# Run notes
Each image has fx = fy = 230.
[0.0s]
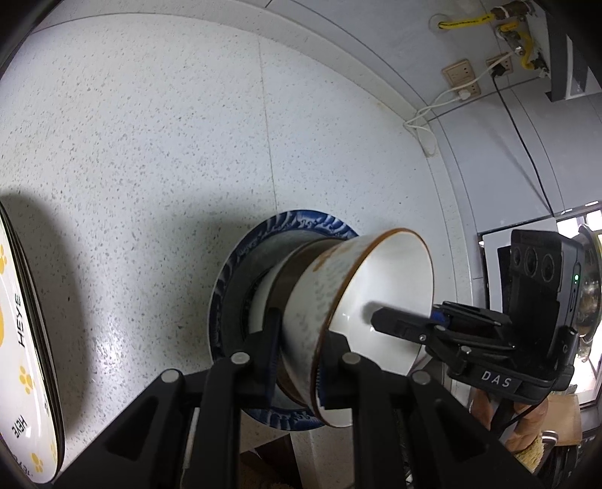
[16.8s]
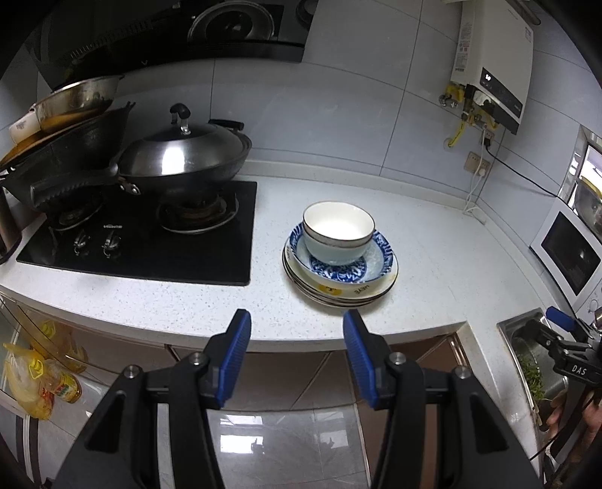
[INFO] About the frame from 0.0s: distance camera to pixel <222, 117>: 19.4 cm
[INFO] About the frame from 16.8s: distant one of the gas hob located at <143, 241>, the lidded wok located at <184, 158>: the gas hob
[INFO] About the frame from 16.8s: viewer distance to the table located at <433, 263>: 50.8 cm
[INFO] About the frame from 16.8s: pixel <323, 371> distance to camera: 46.7 cm
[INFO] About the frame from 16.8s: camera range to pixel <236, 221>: 50.0 cm
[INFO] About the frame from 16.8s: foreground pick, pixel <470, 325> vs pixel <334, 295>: pixel <334, 295>
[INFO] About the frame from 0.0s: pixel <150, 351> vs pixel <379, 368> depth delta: 5.6 cm
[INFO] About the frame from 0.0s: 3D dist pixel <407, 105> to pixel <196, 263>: 63.9 cm
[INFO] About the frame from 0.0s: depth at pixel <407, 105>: 48.0 cm
